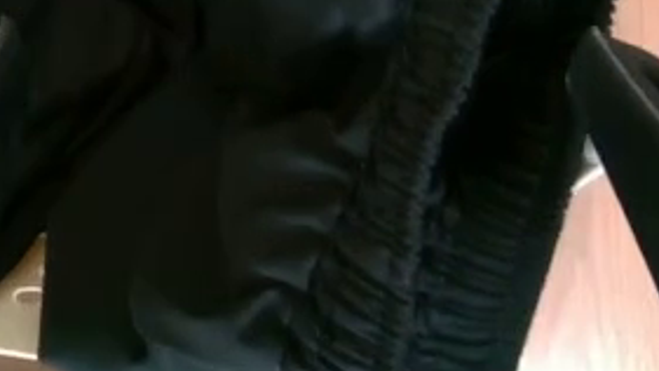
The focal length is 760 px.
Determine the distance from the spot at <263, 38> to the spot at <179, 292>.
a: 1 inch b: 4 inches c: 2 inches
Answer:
b
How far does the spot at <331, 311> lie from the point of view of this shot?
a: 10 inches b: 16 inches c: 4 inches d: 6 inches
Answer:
a
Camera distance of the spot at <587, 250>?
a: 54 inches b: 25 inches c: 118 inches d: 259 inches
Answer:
b
